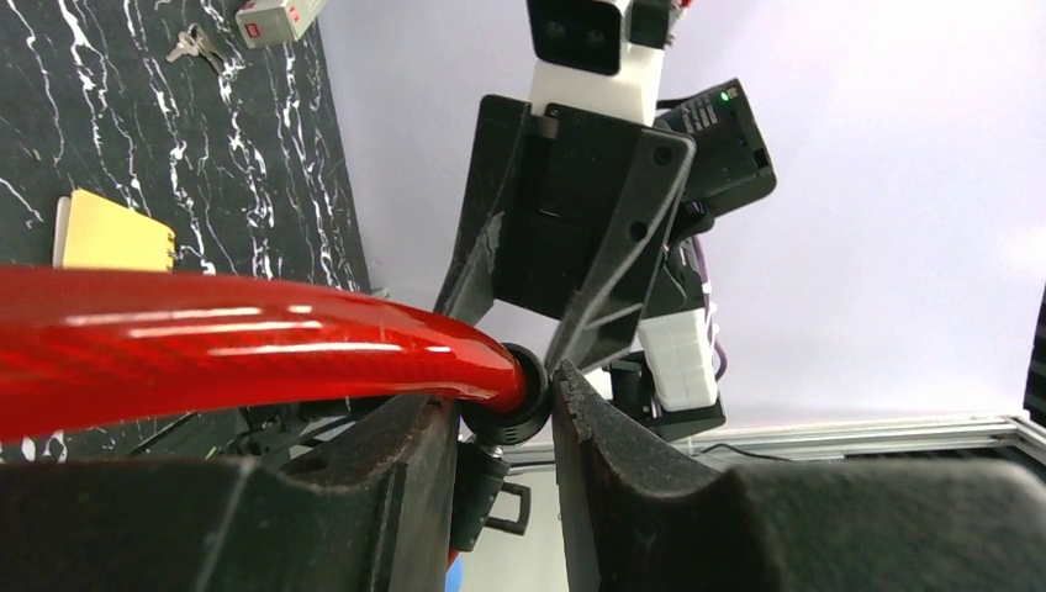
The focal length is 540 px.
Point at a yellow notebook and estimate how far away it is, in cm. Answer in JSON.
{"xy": [106, 237], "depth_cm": 34.3}
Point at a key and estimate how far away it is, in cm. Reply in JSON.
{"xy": [186, 48], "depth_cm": 45.1}
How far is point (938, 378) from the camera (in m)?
0.778
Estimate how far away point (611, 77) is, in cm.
23.6
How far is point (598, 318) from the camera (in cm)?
22.5
